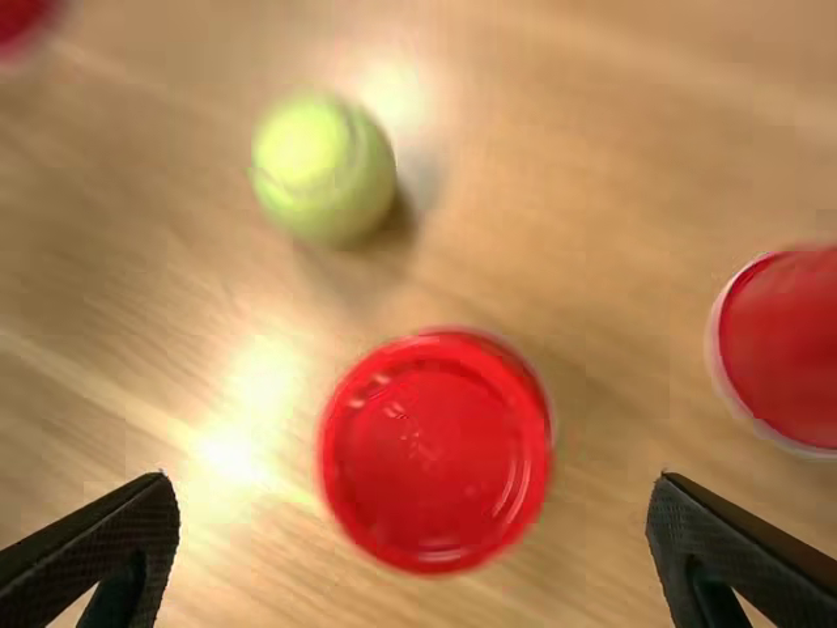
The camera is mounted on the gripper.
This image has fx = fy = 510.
The inverted red cup seen at (434,452) lies at a distance from the uncovered ball seen at (324,166) of about five inches.
For the inverted red cup versus the uncovered ball, the deeper object is the uncovered ball.
